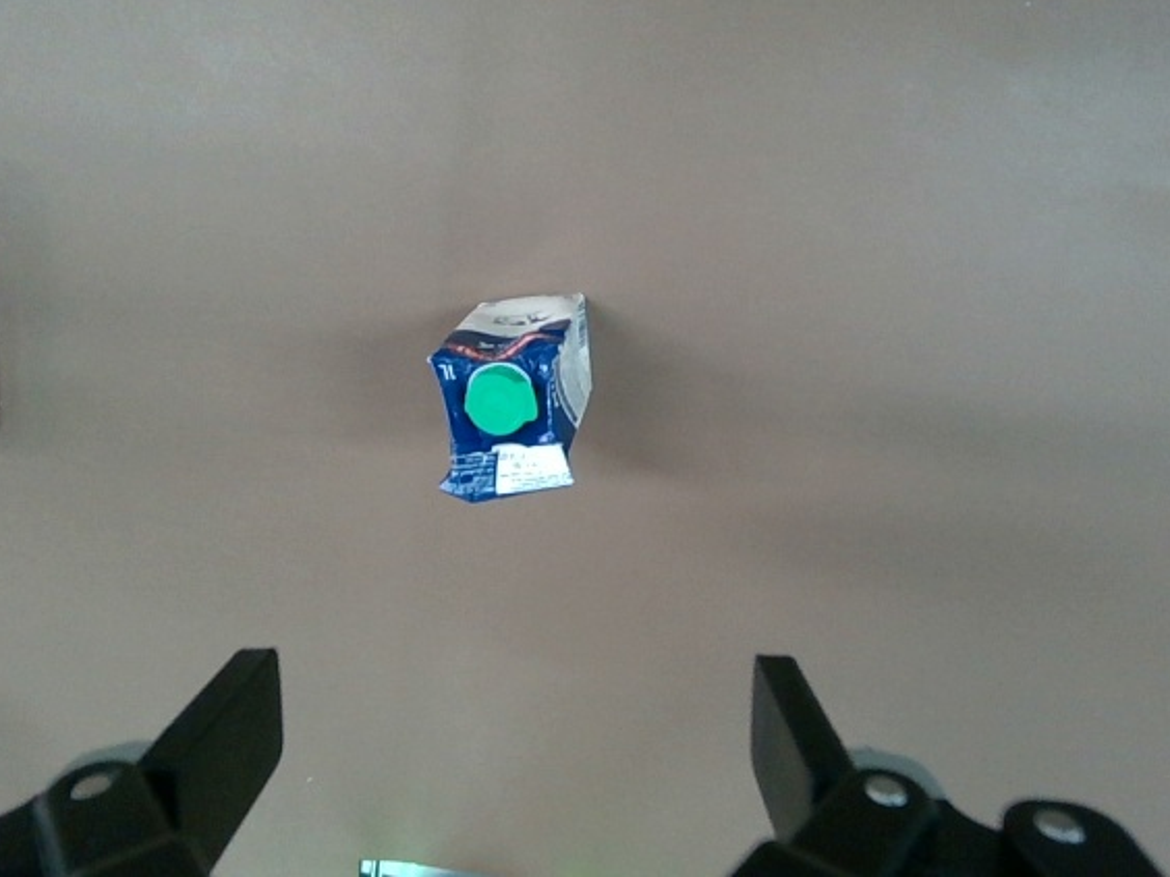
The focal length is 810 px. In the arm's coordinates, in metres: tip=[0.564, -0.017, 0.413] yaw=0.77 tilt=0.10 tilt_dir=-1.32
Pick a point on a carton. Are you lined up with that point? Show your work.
Carton: pixel (513, 403)
Going straight down, the gripper lands at: (583, 365)
Gap right in the picture ≈ -0.028 m
Gap up in the picture ≈ 0.005 m (measured in the arm's xy plane; from this camera angle, the point appears below the landing spot)
Picture right, in the arm's axes = (cos(yaw), sin(yaw)) = (cos(0.77), sin(0.77)) = (0.718, 0.696)
Picture up, in the arm's axes = (-sin(yaw), cos(yaw)) = (-0.696, 0.718)
Move = gap right × picture right + gap up × picture up = -0.028 × (0.718, 0.696) + 0.005 × (-0.696, 0.718) = (-0.024, -0.016) m
Target = tip + move = (0.564, -0.017) + (-0.024, -0.016) = (0.540, -0.033) m
Length of the move = √((-0.024)² + (-0.016)²) = 0.029 m
Lined up (within 0.02 m)? 0.029 ≥ 0.02, so no
